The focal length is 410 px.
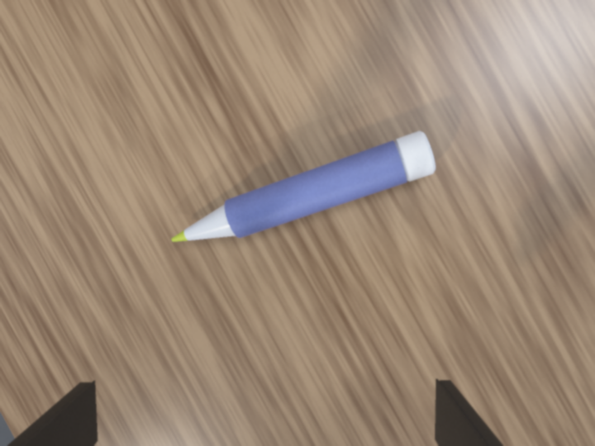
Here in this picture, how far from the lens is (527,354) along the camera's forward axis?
152mm

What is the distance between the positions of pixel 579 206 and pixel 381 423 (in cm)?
10.9

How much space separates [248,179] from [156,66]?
0.196 ft

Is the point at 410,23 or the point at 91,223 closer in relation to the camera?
the point at 410,23

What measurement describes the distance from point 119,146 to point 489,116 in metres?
0.146

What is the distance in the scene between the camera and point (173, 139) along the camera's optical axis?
170mm

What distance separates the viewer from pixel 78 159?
17.9 centimetres

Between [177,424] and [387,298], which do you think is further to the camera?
[177,424]

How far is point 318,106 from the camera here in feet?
0.518

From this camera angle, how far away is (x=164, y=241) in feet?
0.574

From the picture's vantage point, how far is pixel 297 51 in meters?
0.157

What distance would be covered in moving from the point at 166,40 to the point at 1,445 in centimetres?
57.0

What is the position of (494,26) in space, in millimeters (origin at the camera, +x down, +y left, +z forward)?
(-69, -69, 144)

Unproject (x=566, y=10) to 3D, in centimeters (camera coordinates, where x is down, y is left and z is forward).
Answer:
(-7.2, -9.1, 14.0)

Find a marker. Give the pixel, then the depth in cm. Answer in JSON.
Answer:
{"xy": [318, 189], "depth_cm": 14.5}

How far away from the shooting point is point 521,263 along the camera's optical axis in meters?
0.149

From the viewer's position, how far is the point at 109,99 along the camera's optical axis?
0.570 feet

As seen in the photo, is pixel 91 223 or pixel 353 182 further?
pixel 91 223
